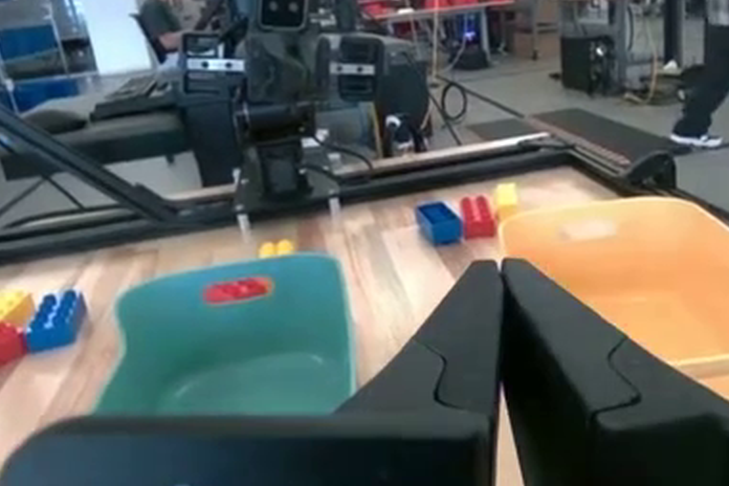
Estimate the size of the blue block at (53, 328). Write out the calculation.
Physical size ≈ 5.8 cm
Edges: (41, 351), (74, 291)
Size in pixels = √((74 - 41)² + (351 - 291)²) = 68 px
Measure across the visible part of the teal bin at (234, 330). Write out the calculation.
Physical size ≈ 14.5 cm
Edges: (121, 333), (351, 333)
Size in pixels = 351 - 121 = 230 px
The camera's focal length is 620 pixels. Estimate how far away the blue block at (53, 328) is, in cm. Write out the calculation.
Depth = focal length × physical size / size in pixels = 620 × 5.8 / 68 = 52.9 cm
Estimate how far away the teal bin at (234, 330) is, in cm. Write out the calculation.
Depth = focal length × physical size / size in pixels = 620 × 14.5 / 230 = 39.1 cm
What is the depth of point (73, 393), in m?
0.436
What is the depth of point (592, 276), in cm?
47.0
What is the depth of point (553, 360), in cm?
7.0
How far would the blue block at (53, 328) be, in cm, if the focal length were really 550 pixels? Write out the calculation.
Depth = focal length × physical size / size in pixels = 550 × 5.8 / 68 = 46.9 cm
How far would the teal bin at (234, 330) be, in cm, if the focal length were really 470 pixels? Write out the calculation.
Depth = focal length × physical size / size in pixels = 470 × 14.5 / 230 = 29.6 cm
